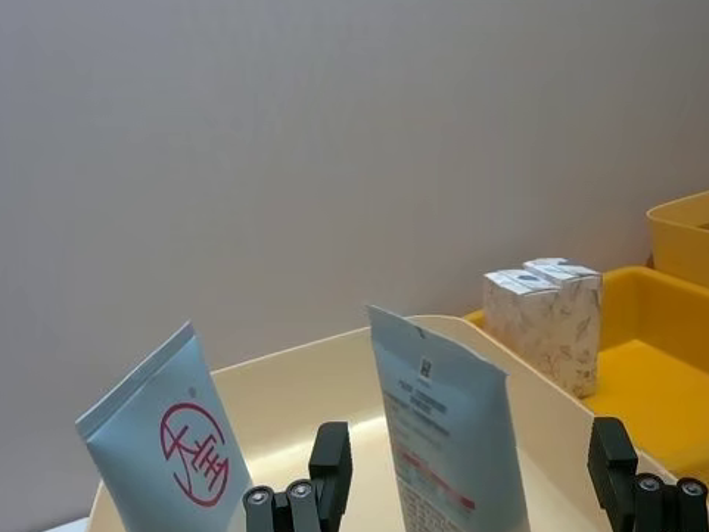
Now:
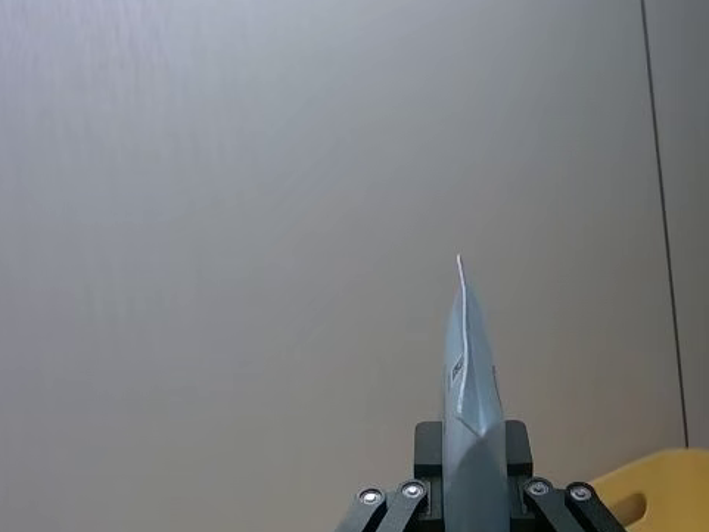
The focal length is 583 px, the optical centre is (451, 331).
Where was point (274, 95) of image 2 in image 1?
out of view
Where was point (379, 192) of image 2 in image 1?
out of view
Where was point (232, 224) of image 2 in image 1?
out of view
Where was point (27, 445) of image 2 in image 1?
[135, 104]
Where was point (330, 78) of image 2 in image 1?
out of view
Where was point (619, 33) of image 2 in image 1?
out of view
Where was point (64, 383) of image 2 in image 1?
[155, 46]
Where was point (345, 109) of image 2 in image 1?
out of view
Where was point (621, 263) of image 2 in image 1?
out of view
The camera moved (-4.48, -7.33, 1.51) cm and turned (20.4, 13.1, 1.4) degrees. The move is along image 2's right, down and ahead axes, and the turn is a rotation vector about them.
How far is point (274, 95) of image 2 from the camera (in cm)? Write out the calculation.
In image 1: out of view, so can't triangulate
Depth by eye ≈ 39.0 cm
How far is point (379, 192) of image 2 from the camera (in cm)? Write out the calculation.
In image 1: out of view, so can't triangulate
Depth by eye ≈ 43.4 cm
